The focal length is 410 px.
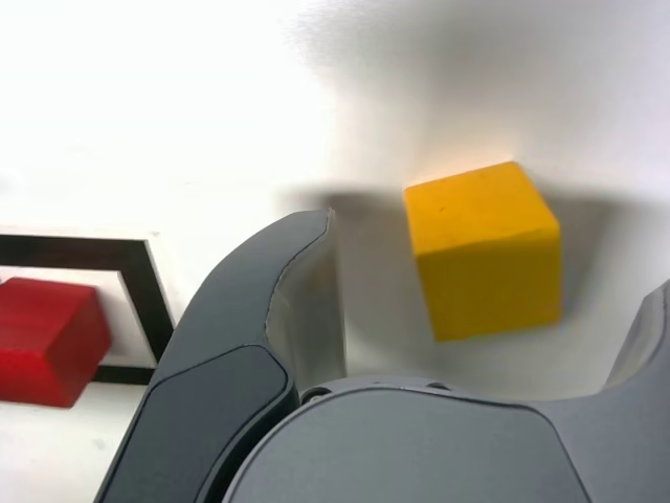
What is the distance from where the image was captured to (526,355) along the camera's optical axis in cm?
20.1

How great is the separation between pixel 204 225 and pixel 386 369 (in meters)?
0.119

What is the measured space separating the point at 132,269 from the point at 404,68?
141 mm

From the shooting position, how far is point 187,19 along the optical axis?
12.0cm

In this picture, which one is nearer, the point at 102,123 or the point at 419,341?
the point at 102,123

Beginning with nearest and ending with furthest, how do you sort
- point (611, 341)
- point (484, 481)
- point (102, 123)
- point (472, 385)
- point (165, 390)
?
point (484, 481) → point (165, 390) → point (102, 123) → point (611, 341) → point (472, 385)

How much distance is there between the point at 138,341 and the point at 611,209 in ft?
0.731

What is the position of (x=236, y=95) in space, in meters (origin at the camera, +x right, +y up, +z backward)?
(-0.031, 0.051, -0.133)

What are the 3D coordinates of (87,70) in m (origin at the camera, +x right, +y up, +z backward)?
(-0.079, 0.058, -0.131)

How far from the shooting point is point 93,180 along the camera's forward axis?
0.156 metres

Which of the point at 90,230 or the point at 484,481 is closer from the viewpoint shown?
the point at 484,481

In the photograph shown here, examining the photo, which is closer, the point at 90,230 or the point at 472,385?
the point at 90,230

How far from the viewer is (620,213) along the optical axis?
14.9cm

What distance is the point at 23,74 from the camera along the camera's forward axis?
0.436ft

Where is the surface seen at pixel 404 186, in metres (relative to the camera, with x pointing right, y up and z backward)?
(0.026, 0.024, -0.149)

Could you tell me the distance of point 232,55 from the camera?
125mm

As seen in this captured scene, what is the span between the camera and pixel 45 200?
0.534 feet

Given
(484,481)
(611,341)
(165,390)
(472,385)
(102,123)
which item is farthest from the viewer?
(472,385)

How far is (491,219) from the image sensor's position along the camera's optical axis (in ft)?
0.390

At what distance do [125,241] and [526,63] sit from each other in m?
0.163

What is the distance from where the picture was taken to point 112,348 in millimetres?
218

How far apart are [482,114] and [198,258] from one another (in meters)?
0.124

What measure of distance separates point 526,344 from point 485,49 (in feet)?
0.452
